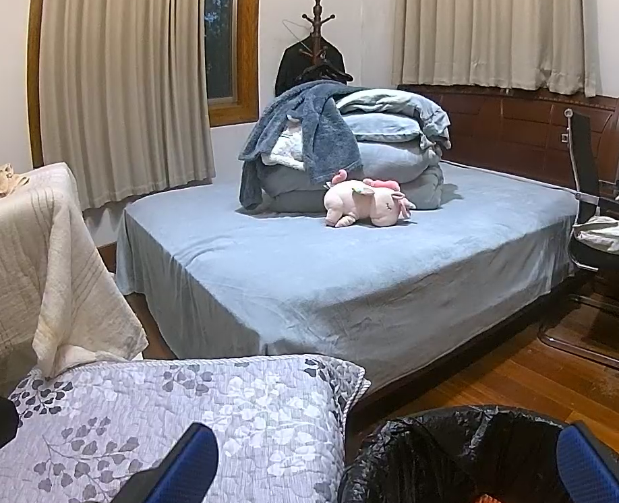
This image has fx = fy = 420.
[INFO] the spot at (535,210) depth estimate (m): 1.52
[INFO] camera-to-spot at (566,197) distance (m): 1.75
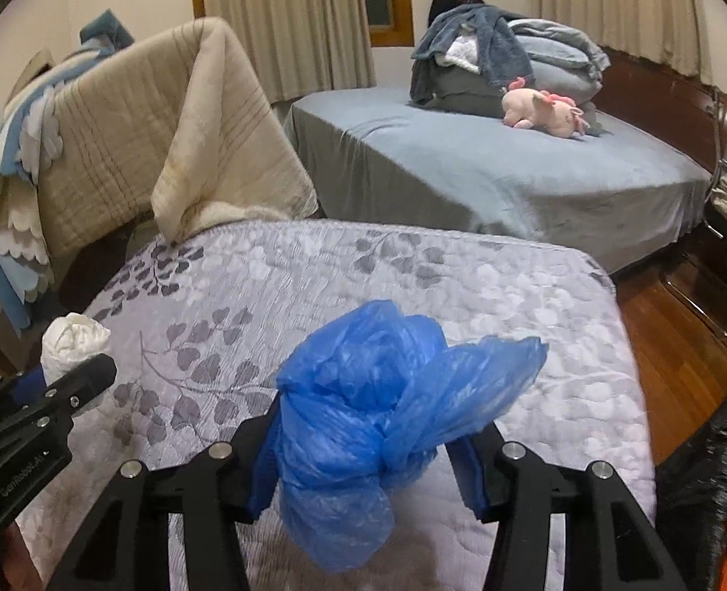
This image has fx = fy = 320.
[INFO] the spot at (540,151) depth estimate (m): 0.64
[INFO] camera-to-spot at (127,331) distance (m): 0.25
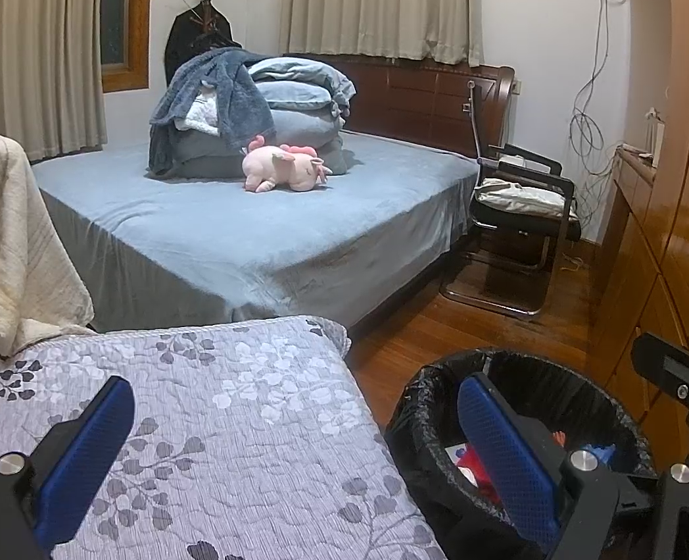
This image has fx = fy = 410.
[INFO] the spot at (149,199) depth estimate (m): 1.19
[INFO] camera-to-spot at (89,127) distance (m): 2.09
